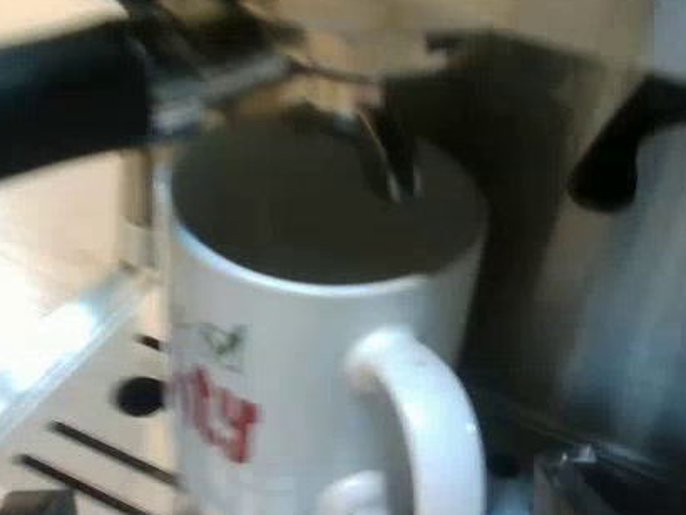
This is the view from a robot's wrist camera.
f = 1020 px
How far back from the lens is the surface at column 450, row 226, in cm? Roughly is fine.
The surface at column 450, row 226 sits about 25 centimetres away.
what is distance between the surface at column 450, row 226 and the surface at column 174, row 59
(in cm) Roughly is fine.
That's roughly 8 centimetres.
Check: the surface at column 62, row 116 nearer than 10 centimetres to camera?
no
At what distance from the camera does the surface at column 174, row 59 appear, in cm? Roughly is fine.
Somewhere near 20 centimetres.
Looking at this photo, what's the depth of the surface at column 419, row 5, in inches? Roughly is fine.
It's about 6 inches away.
